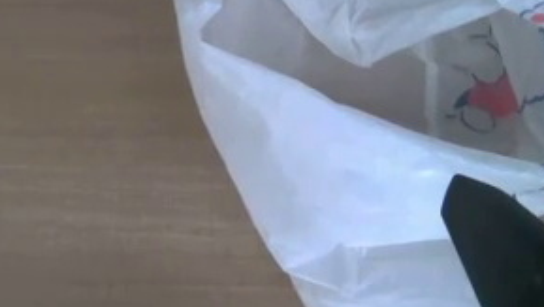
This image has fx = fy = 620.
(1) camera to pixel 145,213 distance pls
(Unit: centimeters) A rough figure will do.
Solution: 45
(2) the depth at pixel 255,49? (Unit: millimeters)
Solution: 481
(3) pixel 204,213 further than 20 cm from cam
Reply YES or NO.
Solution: YES
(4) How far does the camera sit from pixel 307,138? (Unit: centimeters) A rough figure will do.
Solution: 31
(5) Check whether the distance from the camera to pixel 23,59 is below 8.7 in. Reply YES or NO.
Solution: NO
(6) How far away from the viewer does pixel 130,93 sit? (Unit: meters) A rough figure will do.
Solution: 0.52
